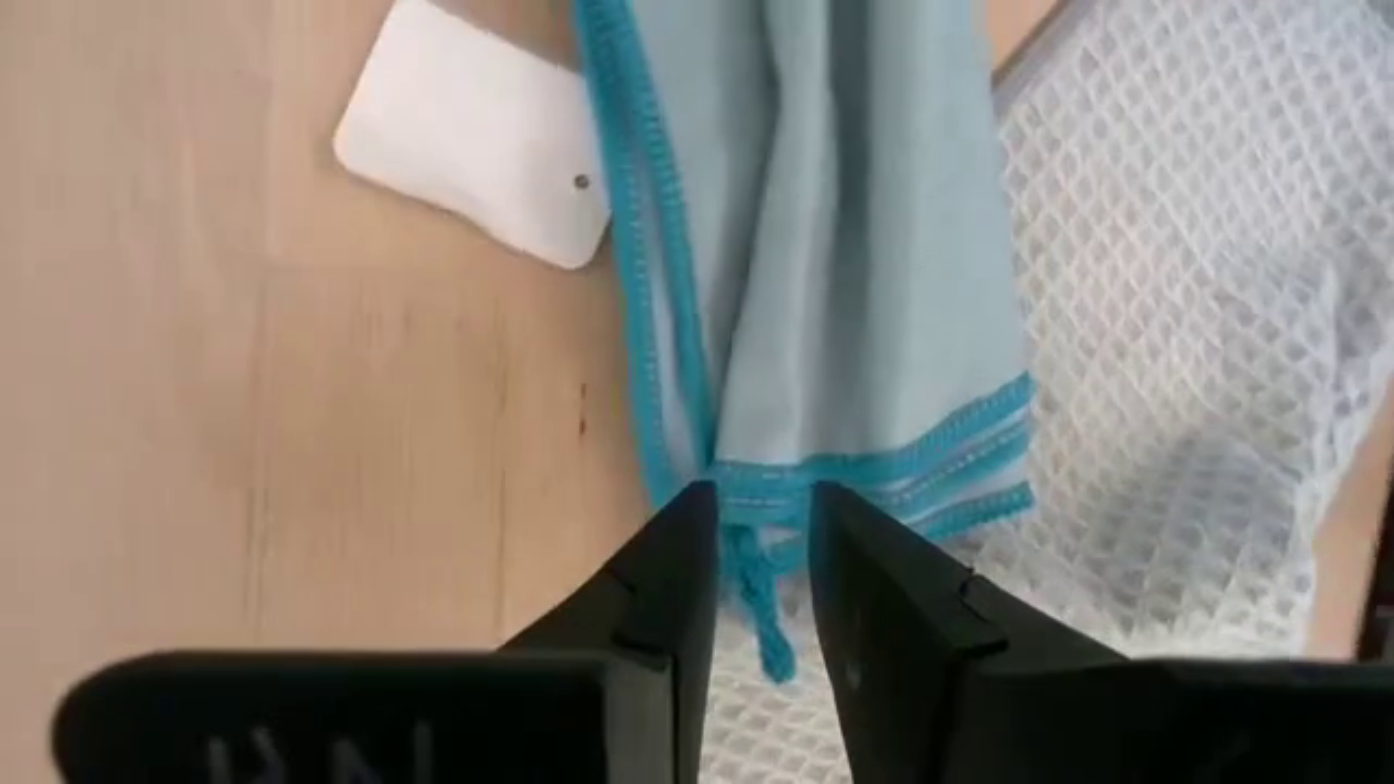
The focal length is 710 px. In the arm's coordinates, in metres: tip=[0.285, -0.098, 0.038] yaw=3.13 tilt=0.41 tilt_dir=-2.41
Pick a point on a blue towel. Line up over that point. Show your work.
Blue towel: pixel (824, 336)
Spot straight below the gripper: (682, 470)
Error right in the picture ≈ 0.027 m
Error up in the picture ≈ 0.029 m
Picture right, in the arm's axes = (cos(yaw), sin(yaw)) = (cos(3.13), sin(3.13)) = (-1.000, 0.012)
Picture up, in the arm's axes = (-sin(yaw), cos(yaw)) = (-0.012, -1.000)
Move = error right × picture right + error up × picture up = 0.027 × (-1.000, 0.012) + 0.029 × (-0.012, -1.000) = (-0.027, -0.029) m
New position = tip + move = (0.285, -0.098) + (-0.027, -0.029) = (0.258, -0.127) m
Distance to move = √((-0.027)² + (-0.029)²) = 0.040 m
Already lined up (within 0.02 m)? 0.040 ≥ 0.02, so no
